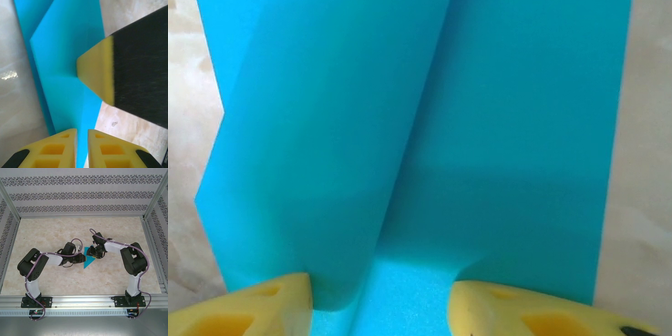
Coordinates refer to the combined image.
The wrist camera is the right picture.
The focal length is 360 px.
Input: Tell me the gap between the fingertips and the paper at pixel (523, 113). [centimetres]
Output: 5.6
